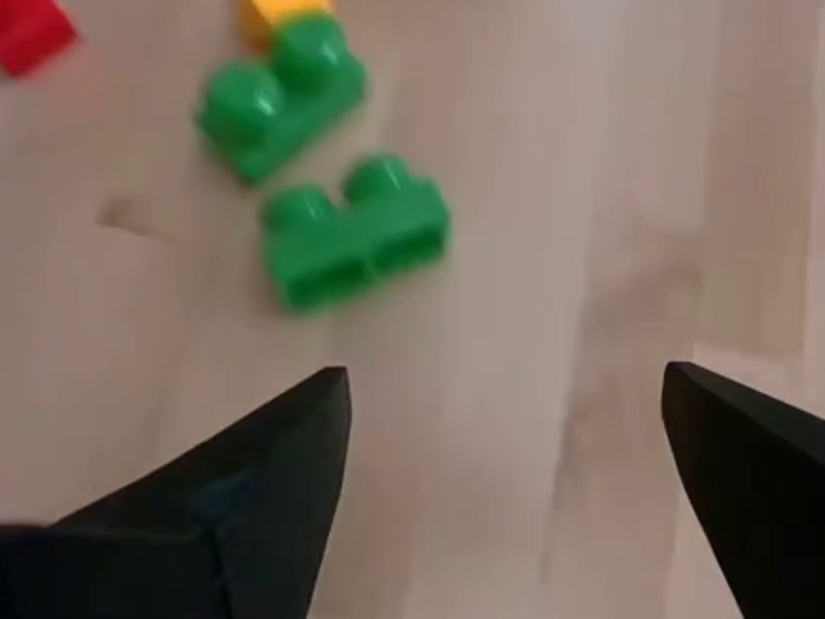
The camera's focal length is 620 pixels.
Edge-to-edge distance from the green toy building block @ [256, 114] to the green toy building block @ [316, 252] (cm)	1.6
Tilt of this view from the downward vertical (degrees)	15
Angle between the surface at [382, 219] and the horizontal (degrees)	5
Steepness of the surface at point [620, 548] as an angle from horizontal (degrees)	0
